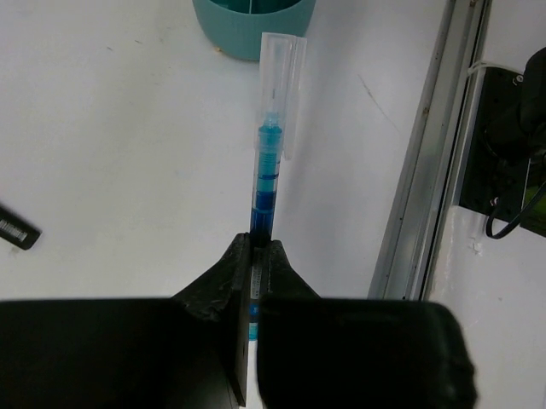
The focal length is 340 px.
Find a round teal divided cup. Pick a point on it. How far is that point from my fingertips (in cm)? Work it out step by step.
Where the fingertips would meet: at (259, 245), depth ~ 14.9 cm
Round teal divided cup: at (234, 25), depth ~ 35.2 cm
Ahead = object depth - fingertip depth = 35.2 - 14.9 = 20.3 cm
Right of the fingertips ~ -3.5 cm
Down from the fingertips ~ -21.0 cm
Straight-line distance = sqrt(ahead**2 + right**2 + down**2) = sqrt(20.3**2 + (-3.5)**2 + (-21.0)**2) = 29.4 cm
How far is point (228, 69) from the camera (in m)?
0.42
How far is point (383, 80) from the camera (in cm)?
43.4
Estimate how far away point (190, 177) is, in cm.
39.3
